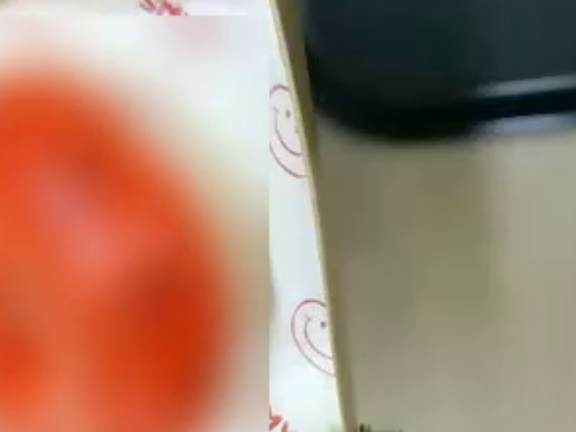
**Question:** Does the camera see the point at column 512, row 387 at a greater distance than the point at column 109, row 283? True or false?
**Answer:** true

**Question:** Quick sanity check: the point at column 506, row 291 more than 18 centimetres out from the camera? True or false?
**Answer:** true

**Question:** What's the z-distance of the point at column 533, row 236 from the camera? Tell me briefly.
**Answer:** Close to 26.7 centimetres.

